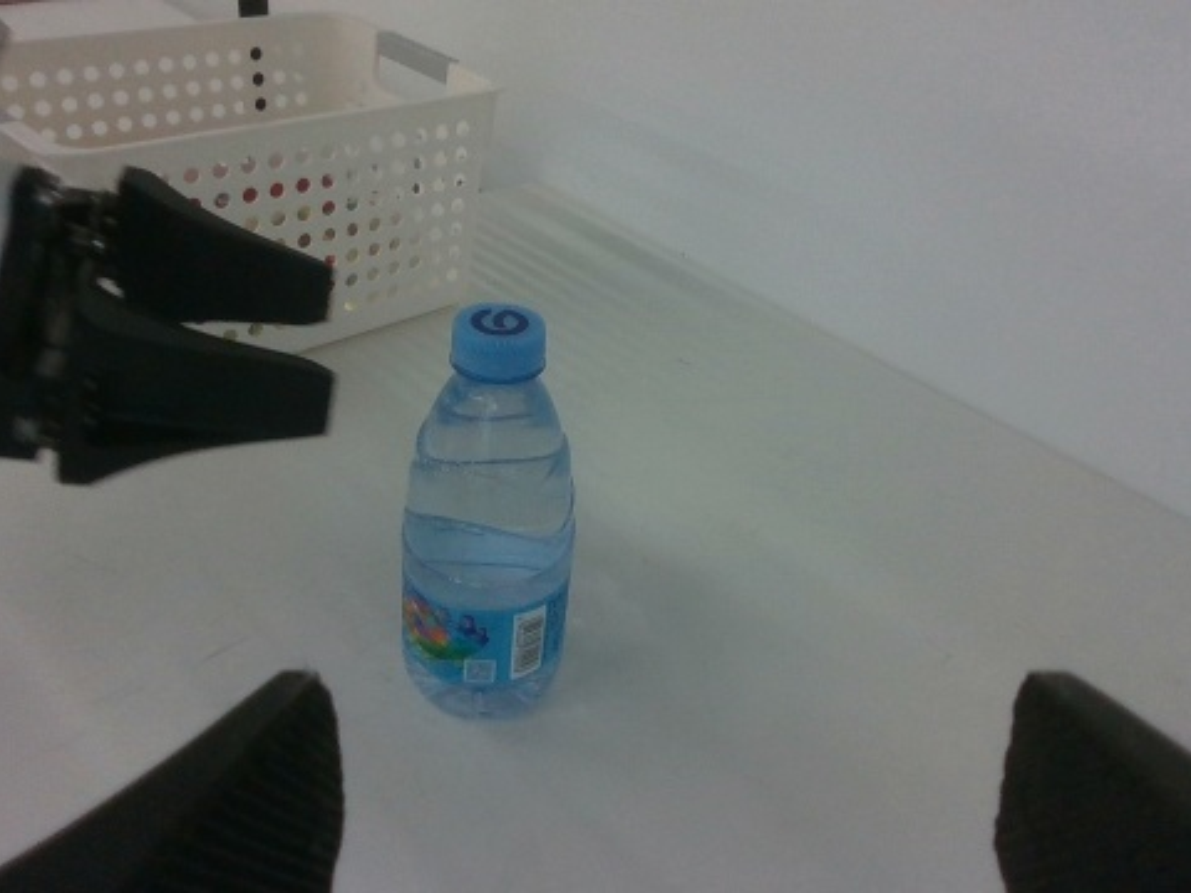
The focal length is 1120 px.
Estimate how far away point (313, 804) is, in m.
0.108
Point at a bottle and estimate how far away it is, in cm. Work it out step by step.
Position in the image: (490, 522)
Opposite edges: (405, 509), (571, 509)
Apparent size = 571 - 405 = 166 px
Real size: about 5.8 cm
Distance = focal length * real size / apparent size = 1120 * 5.8 / 166 = 39.1 cm
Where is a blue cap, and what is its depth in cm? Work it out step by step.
Position in the image: (502, 336)
Opposite edges: (452, 343), (544, 343)
Apparent size = 544 - 452 = 92 px
Real size: about 3.0 cm
Distance = focal length * real size / apparent size = 1120 * 3.0 / 92 = 36.5 cm
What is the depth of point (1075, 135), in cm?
61.4
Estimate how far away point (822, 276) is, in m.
0.773
